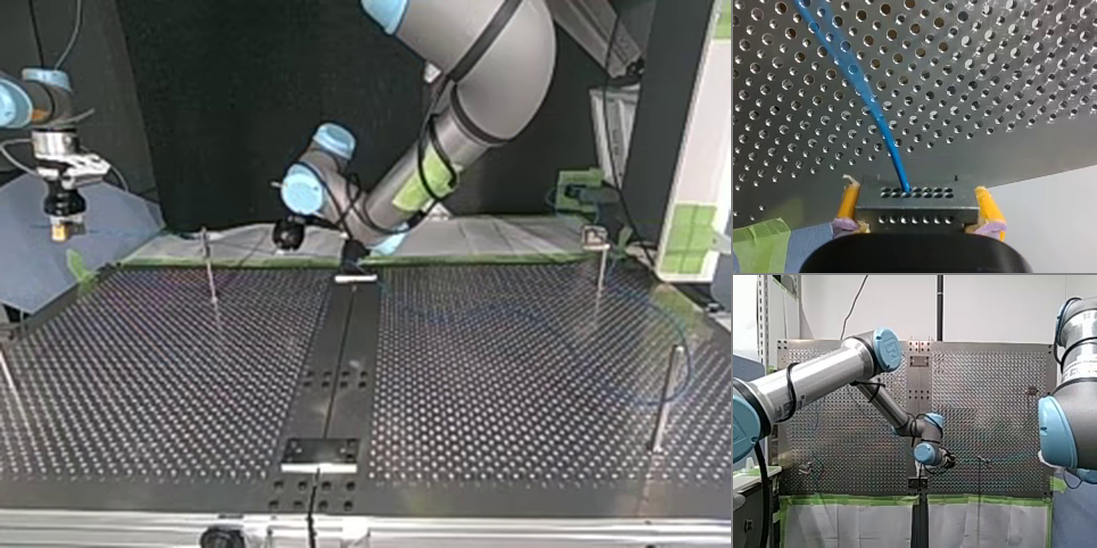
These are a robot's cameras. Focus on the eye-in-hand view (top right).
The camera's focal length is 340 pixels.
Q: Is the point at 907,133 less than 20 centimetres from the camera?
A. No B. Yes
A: A
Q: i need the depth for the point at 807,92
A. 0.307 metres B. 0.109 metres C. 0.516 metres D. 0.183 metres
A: A
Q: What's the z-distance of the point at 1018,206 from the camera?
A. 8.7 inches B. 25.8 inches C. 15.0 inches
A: C
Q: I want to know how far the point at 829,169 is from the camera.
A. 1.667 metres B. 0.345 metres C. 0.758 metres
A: B
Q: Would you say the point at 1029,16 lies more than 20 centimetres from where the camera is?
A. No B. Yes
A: B
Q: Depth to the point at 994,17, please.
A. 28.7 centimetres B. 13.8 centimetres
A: A
